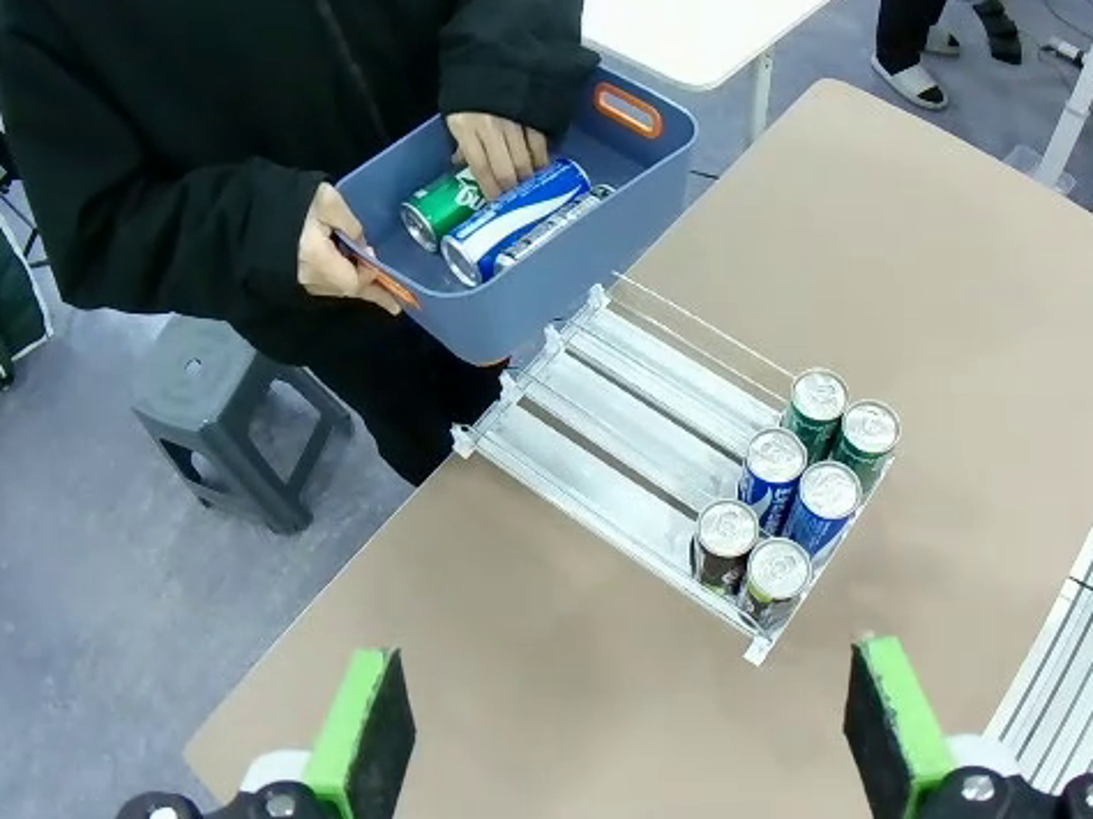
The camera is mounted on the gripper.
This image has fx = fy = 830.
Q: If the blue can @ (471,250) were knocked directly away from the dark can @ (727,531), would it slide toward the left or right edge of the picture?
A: left
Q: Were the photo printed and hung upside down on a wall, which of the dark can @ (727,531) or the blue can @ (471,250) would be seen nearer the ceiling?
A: the dark can
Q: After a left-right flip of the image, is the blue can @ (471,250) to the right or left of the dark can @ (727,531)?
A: right
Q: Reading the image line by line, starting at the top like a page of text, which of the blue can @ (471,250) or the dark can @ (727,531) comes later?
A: the dark can
